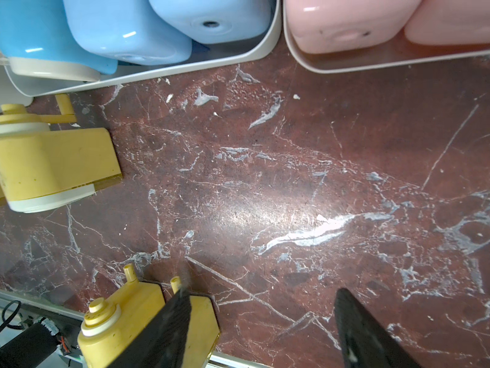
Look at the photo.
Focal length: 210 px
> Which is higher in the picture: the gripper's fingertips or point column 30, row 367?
The gripper's fingertips are higher in the picture.
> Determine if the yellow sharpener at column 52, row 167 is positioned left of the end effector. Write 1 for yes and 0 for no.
1
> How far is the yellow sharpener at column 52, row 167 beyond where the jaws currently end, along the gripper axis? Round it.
Along the gripper's pointing direction, the yellow sharpener at column 52, row 167 lies ahead of the fingertips by 11 cm.
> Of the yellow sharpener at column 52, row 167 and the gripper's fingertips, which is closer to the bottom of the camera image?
The gripper's fingertips are nearer the bottom of the camera image than the yellow sharpener at column 52, row 167.
